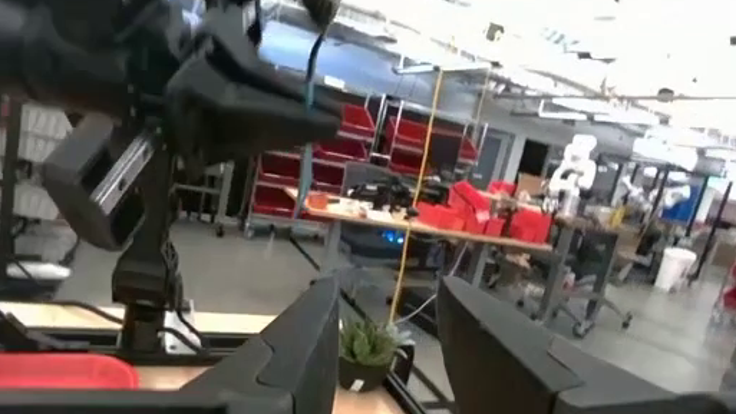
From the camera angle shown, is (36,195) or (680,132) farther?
(680,132)

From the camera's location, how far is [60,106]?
0.227 m

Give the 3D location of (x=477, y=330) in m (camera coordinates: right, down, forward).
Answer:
(0.019, 0.021, 0.081)

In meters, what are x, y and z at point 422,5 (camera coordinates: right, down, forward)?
(0.513, -1.930, 4.494)

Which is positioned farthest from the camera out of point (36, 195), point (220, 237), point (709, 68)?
point (709, 68)

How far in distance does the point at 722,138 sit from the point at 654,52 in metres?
1.196

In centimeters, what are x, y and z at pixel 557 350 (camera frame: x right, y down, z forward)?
(2.8, 2.1, 7.0)

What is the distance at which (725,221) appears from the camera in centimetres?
494.9

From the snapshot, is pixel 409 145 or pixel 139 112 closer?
pixel 139 112

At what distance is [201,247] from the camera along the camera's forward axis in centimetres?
375.9

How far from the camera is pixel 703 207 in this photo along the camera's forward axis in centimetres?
502.8

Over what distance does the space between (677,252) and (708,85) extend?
1748 mm

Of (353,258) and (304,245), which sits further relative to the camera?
(304,245)

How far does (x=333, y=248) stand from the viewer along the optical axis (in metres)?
3.044

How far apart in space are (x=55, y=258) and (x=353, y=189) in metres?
1.746

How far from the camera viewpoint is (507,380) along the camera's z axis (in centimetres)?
7.1

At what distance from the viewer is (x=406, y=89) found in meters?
5.264

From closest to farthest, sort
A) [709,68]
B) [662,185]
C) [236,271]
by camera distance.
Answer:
[236,271]
[709,68]
[662,185]

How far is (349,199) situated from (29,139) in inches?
67.49

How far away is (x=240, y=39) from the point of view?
0.239 metres

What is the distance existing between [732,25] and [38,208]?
17.166ft

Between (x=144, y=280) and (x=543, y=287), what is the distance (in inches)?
143.81

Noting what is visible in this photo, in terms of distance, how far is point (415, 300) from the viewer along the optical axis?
11.012ft
